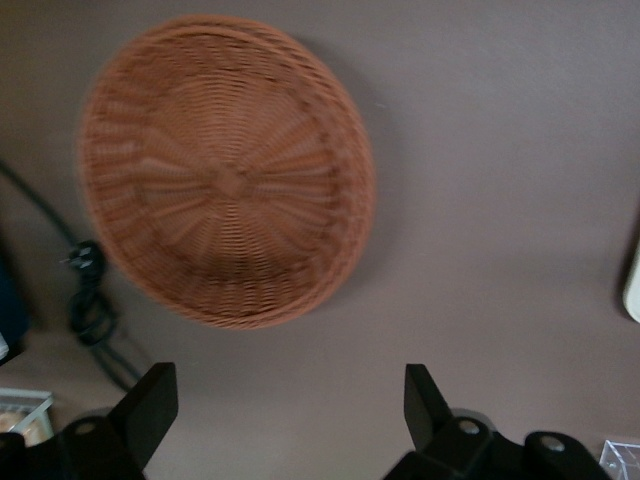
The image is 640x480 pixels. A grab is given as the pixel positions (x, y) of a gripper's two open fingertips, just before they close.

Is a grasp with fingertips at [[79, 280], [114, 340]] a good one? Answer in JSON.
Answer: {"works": true}

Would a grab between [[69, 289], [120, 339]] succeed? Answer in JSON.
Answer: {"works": true}

